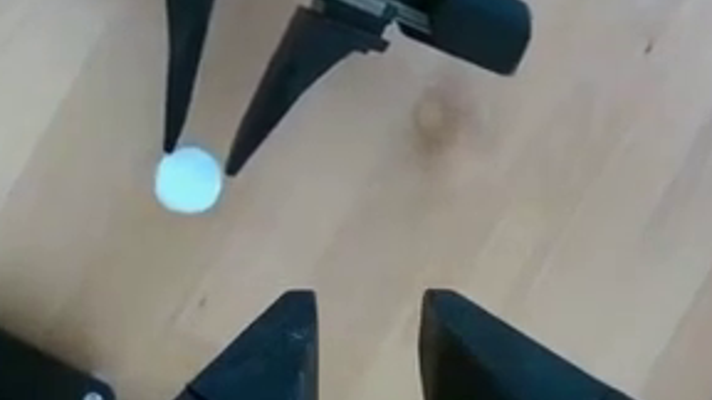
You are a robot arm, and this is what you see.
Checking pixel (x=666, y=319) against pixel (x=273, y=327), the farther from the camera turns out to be pixel (x=666, y=319).
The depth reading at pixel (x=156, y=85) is 0.360 metres.
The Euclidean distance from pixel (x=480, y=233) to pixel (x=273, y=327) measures 0.325 metres.
